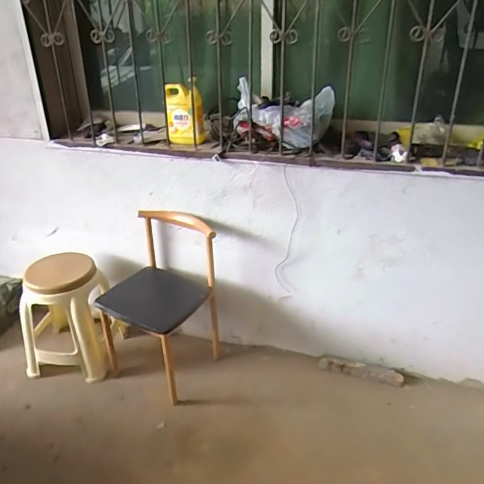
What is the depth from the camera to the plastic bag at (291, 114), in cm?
159.3
